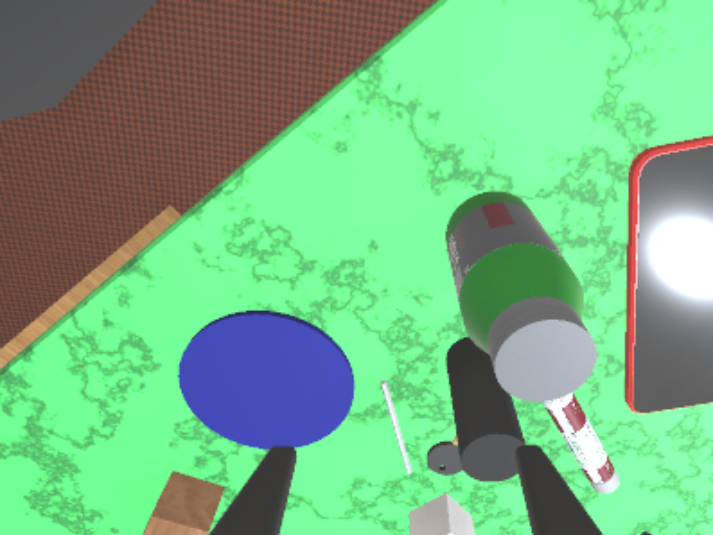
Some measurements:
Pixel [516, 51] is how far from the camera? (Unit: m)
~0.19 m
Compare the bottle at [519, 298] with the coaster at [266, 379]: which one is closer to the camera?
The bottle
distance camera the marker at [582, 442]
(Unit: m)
~0.26 m
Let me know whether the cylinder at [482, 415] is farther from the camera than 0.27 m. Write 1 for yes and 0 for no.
0
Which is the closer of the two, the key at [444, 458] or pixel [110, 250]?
The key at [444, 458]
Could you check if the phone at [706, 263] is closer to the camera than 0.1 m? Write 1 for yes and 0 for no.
0
